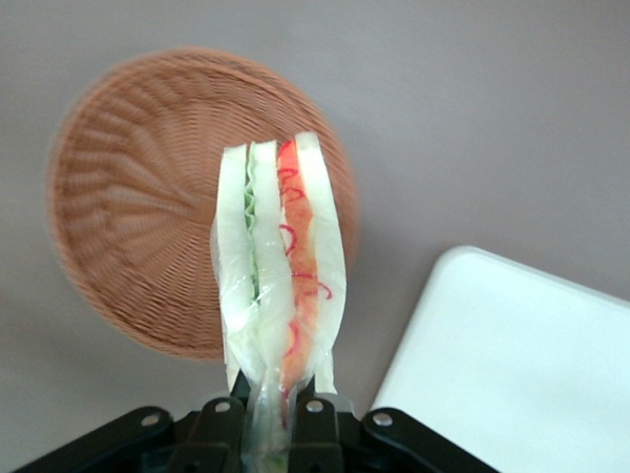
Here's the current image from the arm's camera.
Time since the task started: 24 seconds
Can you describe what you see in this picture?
Your black gripper is holding a plastic-wrapped sandwich over a round brown wicker basket on a grey surface, with a white rounded-corner board off to the right.

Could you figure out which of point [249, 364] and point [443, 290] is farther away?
point [443, 290]

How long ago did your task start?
24 seconds ago

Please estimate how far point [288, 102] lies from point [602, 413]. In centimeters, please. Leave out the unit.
48.5

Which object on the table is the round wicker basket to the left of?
The white board

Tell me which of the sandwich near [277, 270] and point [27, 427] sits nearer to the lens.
sandwich near [277, 270]

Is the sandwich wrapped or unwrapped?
Wrapped in clear plastic

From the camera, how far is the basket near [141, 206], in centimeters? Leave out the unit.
42.1

